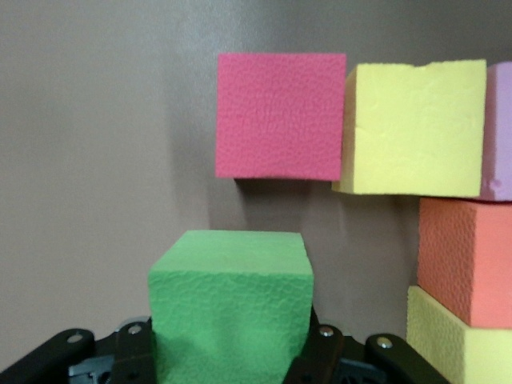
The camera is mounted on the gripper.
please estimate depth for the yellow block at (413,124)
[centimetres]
14.4 cm
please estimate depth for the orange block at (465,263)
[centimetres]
15.2 cm
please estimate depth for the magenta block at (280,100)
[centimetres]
14.7 cm
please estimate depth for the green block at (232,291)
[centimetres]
10.7 cm
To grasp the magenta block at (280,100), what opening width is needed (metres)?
0.059 m
